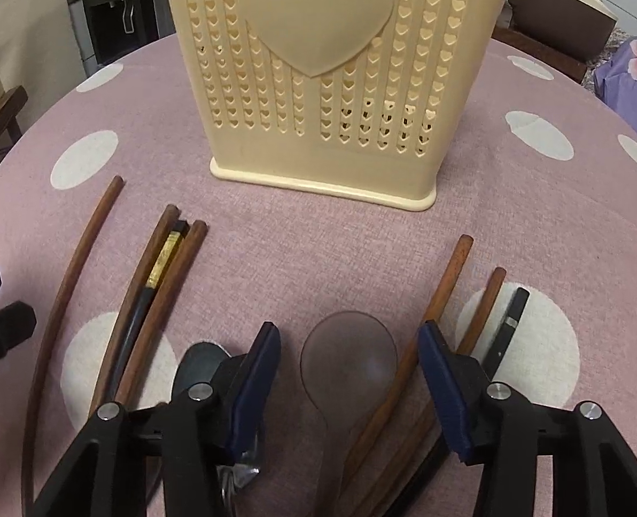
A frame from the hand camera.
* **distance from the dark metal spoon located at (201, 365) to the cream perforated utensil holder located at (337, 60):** 12.4 cm
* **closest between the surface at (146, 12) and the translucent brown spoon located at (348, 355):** the translucent brown spoon located at (348, 355)
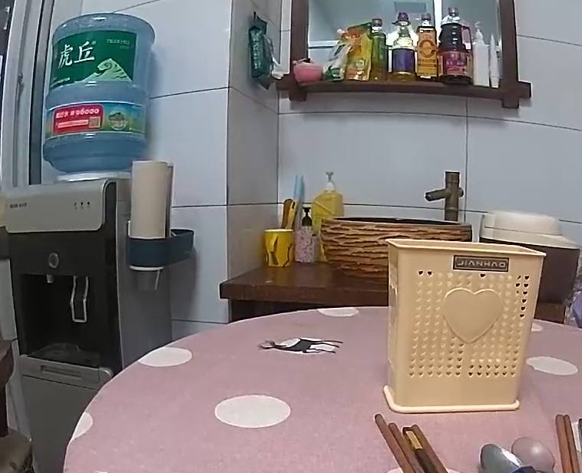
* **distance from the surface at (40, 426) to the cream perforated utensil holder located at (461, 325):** 108.6 cm
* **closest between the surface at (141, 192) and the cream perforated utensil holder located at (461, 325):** the cream perforated utensil holder located at (461, 325)
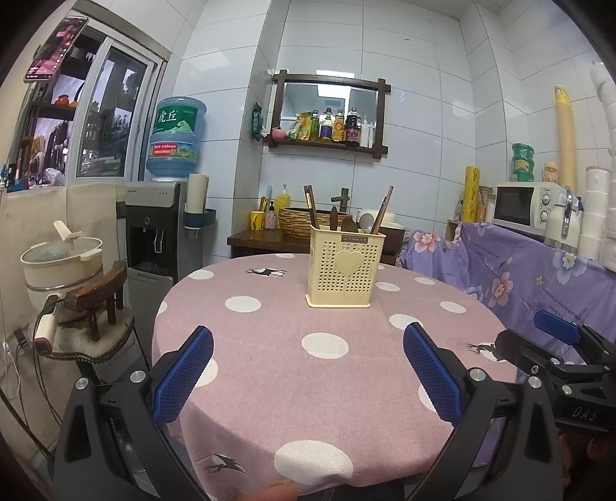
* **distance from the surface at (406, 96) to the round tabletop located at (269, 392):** 173.3 cm
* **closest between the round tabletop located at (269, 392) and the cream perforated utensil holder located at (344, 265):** the round tabletop
